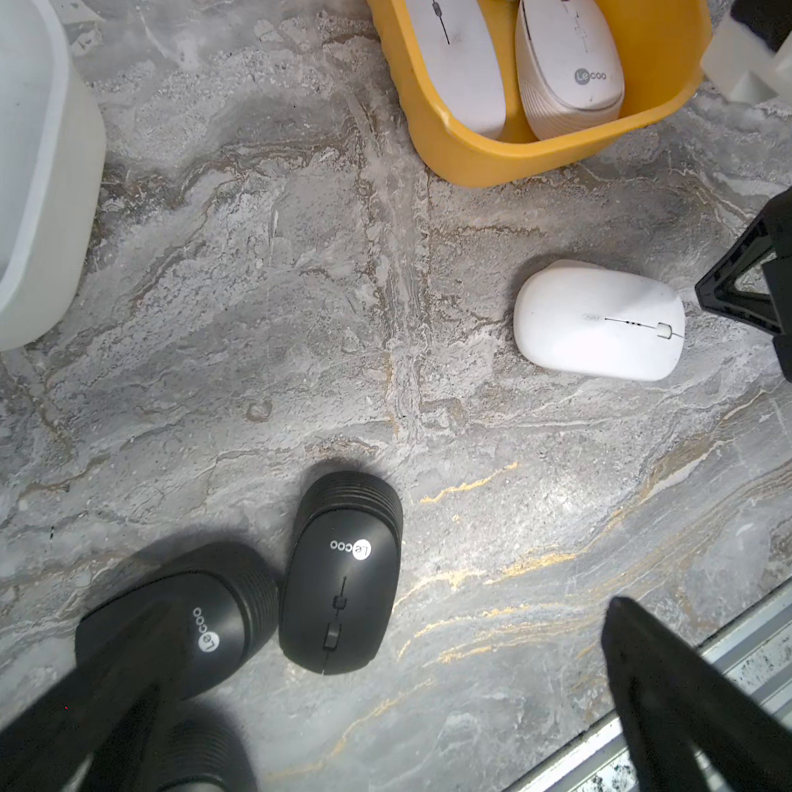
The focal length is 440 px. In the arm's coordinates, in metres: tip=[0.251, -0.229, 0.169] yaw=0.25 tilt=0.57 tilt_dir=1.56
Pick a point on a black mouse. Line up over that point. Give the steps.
Black mouse: pixel (346, 554)
Going straight down, the gripper lands at: (356, 510)
Error right in the image ≈ -0.004 m
Error up in the image ≈ -0.020 m
Image right, in the arm's axes = (cos(yaw), sin(yaw)) = (cos(0.25), sin(0.25)) = (0.969, 0.247)
Image up, in the arm's axes = (-sin(yaw), cos(yaw)) = (-0.247, 0.969)
Move = error right × image right + error up × image up = -0.004 × (0.969, 0.247) + (-0.020) × (-0.247, 0.969) = (0.001, -0.020) m
Goal = tip + move = (0.251, -0.229) + (0.001, -0.020) = (0.252, -0.249) m
Length of the move = √(0.001² + (-0.020)²) = 0.02002 m
Lined up already (within 0.02 m)? 0.02002 ≥ 0.02, so no
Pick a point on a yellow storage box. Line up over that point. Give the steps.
Yellow storage box: pixel (659, 28)
Going straight down, the gripper lands at: (356, 510)
Error right in the image ≈ 0.163 m
Error up in the image ≈ 0.244 m
Image right, in the arm's axes = (cos(yaw), sin(yaw)) = (cos(0.25), sin(0.25)) = (0.969, 0.247)
Image up, in the arm's axes = (-sin(yaw), cos(yaw)) = (-0.247, 0.969)
Move = error right × image right + error up × image up = 0.163 × (0.969, 0.247) + 0.244 × (-0.247, 0.969) = (0.098, 0.277) m
Goal = tip + move = (0.251, -0.229) + (0.098, 0.277) = (0.349, 0.048) m
Length of the move = √(0.098² + 0.277²) = 0.294 m
Lined up already (within 0.02 m)? 0.294 ≥ 0.02, so no
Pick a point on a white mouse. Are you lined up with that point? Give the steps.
White mouse: pixel (597, 320)
Going straight down, the gripper lands at: (356, 510)
Error right in the image ≈ 0.139 m
Error up in the image ≈ 0.096 m
Image right, in the arm's axes = (cos(yaw), sin(yaw)) = (cos(0.25), sin(0.25)) = (0.969, 0.247)
Image up, in the arm's axes = (-sin(yaw), cos(yaw)) = (-0.247, 0.969)
Move = error right × image right + error up × image up = 0.139 × (0.969, 0.247) + 0.096 × (-0.247, 0.969) = (0.111, 0.127) m
Goal = tip + move = (0.251, -0.229) + (0.111, 0.127) = (0.362, -0.102) m
Length of the move = √(0.111² + 0.127²) = 0.169 m
Lined up (within 0.02 m)? 0.169 ≥ 0.02, so no
